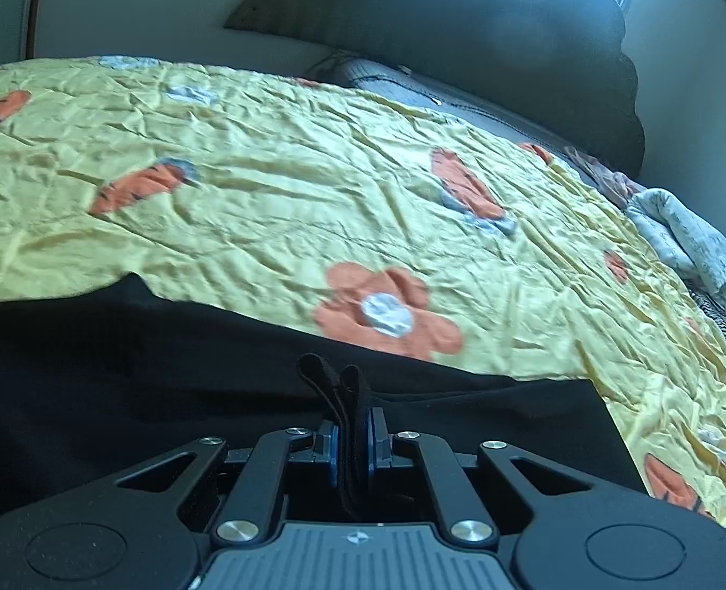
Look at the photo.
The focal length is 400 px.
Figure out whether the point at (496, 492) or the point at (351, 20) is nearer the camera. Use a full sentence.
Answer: Of the point at (496, 492) and the point at (351, 20), the one nearer the lens is the point at (496, 492).
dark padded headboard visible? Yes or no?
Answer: Yes
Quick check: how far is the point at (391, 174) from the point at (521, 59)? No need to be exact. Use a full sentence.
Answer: The point at (391, 174) and the point at (521, 59) sit about 135 cm from each other.
